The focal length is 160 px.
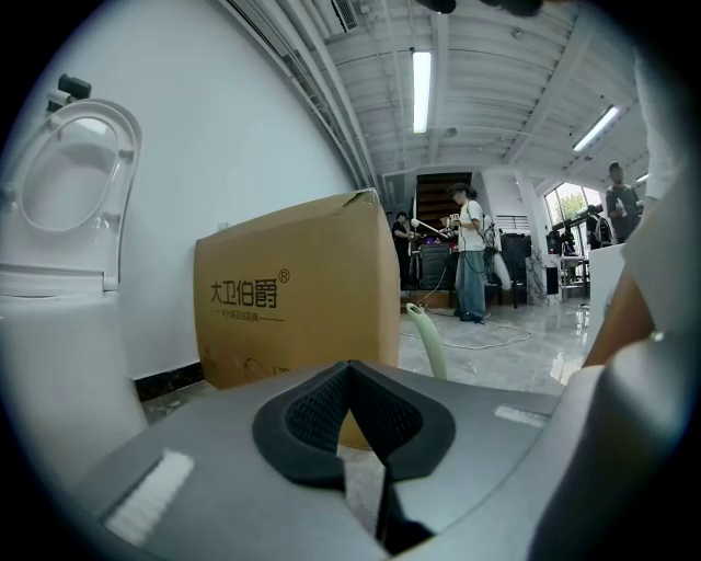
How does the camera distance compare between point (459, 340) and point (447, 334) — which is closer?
point (459, 340)

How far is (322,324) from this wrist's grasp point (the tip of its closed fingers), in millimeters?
262

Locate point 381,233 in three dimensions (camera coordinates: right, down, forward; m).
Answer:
(0.066, -0.102, 0.354)

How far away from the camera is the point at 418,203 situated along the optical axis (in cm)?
357.9

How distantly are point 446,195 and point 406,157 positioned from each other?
136.9 cm

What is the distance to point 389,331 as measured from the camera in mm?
381

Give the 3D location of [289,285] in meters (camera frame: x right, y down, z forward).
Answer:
(-0.149, 0.013, 0.381)

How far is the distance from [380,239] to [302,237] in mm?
180

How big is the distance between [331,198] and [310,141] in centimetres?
178.3

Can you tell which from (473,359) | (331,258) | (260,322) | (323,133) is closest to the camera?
(331,258)

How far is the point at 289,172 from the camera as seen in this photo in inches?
47.01

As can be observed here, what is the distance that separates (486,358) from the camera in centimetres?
70.2

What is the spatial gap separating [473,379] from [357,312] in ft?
2.181

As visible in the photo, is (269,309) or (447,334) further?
(447,334)

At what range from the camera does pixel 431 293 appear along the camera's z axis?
261.5 centimetres

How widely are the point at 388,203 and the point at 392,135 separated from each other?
199.7 cm

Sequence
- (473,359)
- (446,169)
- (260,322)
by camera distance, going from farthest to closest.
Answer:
(446,169)
(473,359)
(260,322)

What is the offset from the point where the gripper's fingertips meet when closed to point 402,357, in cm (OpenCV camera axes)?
(28.0, 38.8, 75.6)

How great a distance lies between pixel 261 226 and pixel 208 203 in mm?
521

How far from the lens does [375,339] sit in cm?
32.8

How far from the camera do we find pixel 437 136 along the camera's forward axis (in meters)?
1.911

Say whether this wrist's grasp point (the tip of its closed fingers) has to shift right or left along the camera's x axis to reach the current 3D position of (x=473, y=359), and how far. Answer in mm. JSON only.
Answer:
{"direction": "right", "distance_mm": 650}

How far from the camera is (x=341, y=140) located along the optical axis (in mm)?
1977

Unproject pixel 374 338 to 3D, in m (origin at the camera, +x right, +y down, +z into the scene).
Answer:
(0.046, 0.120, 0.328)

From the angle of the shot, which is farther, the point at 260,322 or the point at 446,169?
the point at 446,169

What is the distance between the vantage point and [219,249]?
483mm

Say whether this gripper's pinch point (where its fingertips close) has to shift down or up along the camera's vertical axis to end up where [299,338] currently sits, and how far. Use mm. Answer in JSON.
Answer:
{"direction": "down", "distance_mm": 85}
